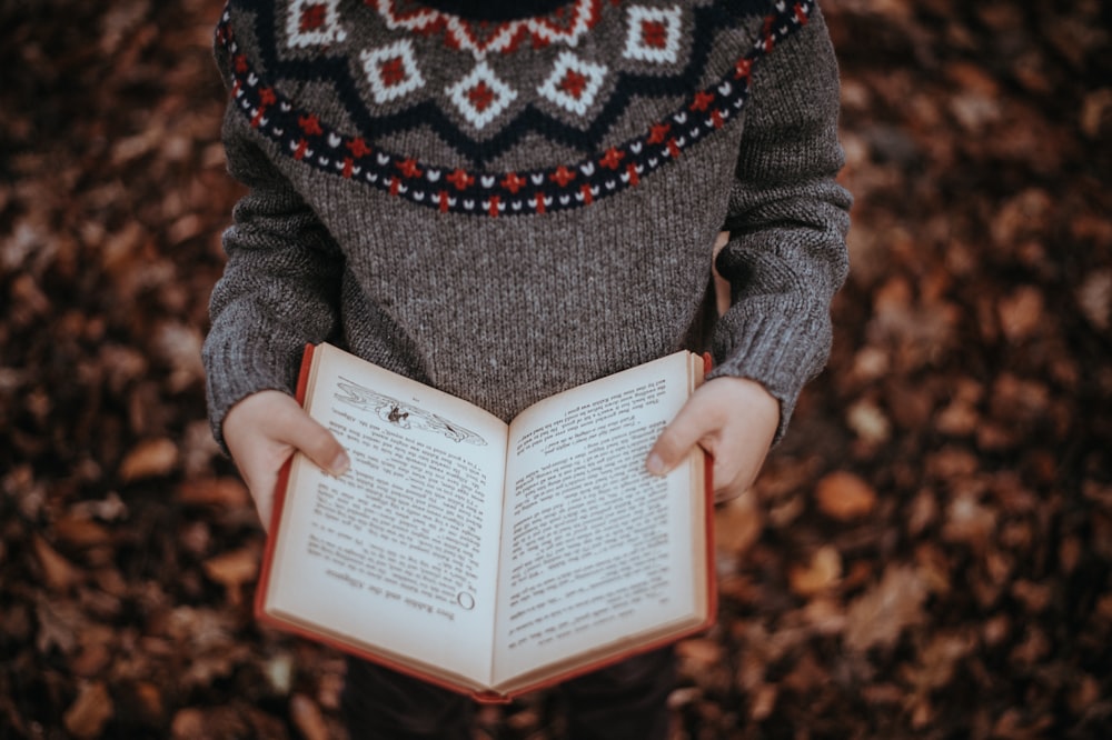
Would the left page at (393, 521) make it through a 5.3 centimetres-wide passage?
no
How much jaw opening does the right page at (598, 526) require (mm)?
108 millimetres
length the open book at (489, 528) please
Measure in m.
0.23 metres
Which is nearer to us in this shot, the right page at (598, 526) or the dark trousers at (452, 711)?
the right page
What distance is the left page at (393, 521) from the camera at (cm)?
62 centimetres
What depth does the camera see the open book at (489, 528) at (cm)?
66 centimetres
